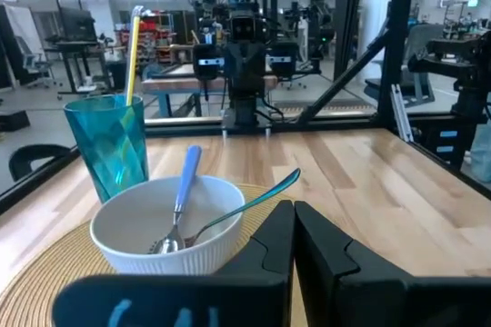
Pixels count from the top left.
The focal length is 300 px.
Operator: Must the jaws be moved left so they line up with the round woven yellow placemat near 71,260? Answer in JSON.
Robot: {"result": true}
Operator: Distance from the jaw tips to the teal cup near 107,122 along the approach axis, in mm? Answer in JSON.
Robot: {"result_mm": 251}
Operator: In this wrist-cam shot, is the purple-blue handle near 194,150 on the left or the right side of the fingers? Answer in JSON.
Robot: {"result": "left"}
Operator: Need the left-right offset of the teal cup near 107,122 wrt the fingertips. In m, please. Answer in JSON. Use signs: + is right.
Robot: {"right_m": -0.206}
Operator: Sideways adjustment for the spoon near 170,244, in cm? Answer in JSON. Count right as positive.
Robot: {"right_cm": -12.3}
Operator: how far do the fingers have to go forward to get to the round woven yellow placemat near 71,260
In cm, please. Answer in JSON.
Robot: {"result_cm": 18.2}
